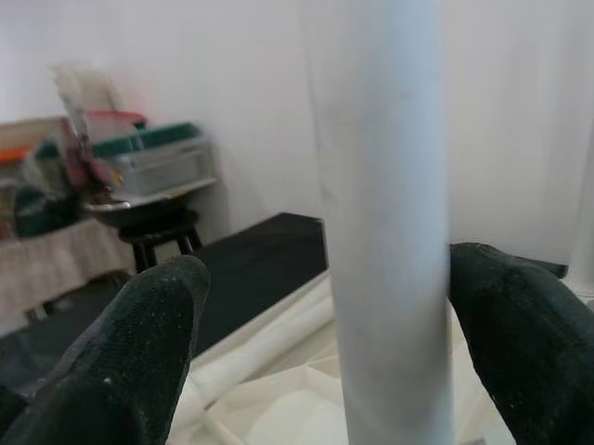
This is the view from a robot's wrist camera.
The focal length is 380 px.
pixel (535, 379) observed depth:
6.4 cm
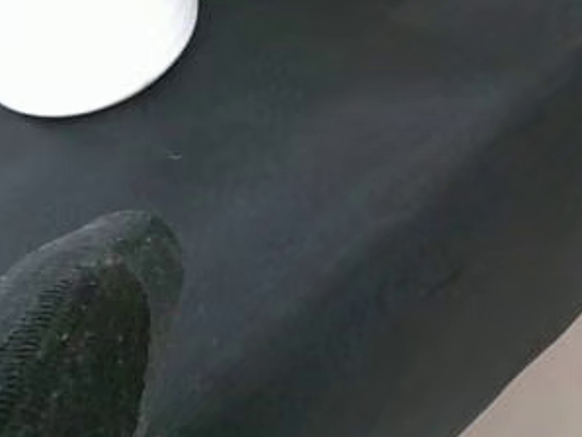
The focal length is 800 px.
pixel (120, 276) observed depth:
8.5 cm
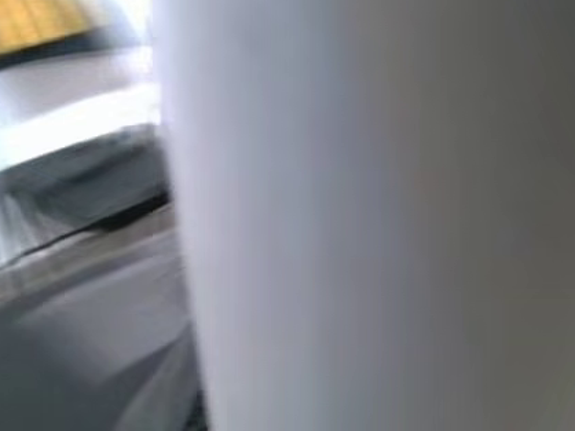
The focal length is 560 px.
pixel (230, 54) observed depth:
5.0 cm
